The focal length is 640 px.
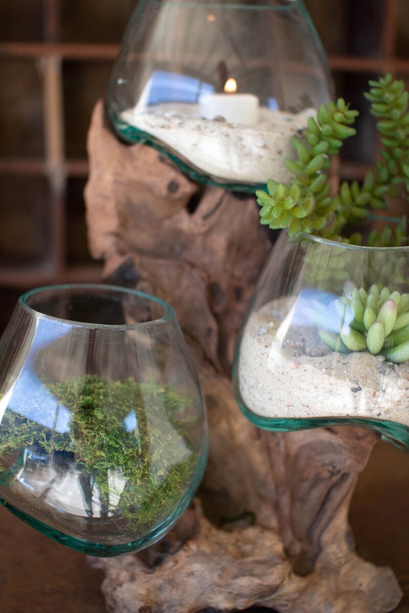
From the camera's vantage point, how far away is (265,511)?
0.66 meters

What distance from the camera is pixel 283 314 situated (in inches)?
19.4

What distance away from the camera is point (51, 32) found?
1.52m

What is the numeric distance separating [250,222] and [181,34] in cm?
20

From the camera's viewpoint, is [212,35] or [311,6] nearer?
[212,35]

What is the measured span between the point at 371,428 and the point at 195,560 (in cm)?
21

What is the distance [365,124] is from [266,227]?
1.16 meters

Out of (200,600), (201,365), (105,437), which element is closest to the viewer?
(105,437)

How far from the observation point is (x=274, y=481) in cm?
67

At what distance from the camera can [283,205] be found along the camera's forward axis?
474 millimetres

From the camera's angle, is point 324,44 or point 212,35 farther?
point 324,44

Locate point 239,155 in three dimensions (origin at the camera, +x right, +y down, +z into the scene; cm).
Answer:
(3, -14, 57)

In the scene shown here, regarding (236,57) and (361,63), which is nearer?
(236,57)

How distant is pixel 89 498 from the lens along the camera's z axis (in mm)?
468

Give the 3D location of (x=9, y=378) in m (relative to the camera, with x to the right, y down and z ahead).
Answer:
(-0.15, 0.06, 0.49)

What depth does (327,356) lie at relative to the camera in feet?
1.51

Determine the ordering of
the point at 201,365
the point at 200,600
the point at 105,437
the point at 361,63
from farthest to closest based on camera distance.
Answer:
the point at 361,63 → the point at 201,365 → the point at 200,600 → the point at 105,437

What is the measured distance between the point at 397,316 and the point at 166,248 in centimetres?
32

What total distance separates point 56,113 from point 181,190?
1.01 metres

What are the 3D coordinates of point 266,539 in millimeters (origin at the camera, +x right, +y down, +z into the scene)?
(60, 228, 625)

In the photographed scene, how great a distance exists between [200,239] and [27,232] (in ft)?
4.04

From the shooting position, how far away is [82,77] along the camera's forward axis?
170 cm

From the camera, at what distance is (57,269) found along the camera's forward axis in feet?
5.42
